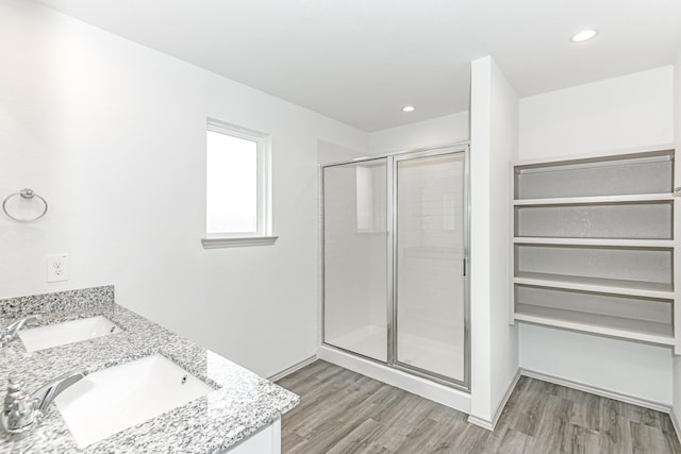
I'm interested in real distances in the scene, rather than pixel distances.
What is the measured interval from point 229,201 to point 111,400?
5.67ft

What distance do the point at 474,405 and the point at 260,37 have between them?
270 cm

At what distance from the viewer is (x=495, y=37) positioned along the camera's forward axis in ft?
6.45

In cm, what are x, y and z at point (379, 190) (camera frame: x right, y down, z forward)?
(35, -32, 300)

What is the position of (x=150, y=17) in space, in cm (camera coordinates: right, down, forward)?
(-101, -111, 178)

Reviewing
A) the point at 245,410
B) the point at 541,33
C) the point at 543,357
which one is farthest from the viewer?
the point at 543,357

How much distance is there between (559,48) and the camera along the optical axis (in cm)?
207

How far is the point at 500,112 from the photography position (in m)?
2.40

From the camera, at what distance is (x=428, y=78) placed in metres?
2.52

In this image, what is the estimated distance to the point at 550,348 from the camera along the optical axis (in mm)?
2840

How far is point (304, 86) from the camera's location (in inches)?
104

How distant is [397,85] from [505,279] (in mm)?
1715

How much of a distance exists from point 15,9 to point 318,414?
9.30 feet

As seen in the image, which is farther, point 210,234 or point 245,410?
point 210,234

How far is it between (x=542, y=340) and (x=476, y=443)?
1279mm

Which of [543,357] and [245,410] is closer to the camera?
[245,410]

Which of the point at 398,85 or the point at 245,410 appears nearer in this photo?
the point at 245,410

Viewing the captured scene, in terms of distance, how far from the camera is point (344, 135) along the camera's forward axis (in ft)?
11.9

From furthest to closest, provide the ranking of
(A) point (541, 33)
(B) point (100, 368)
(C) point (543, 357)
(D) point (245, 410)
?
(C) point (543, 357), (A) point (541, 33), (B) point (100, 368), (D) point (245, 410)

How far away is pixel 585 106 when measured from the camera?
8.66ft

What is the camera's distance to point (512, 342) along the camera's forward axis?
108 inches

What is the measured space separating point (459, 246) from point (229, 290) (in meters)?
1.76

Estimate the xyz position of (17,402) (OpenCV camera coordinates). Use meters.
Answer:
(-0.71, 0.38, 0.74)
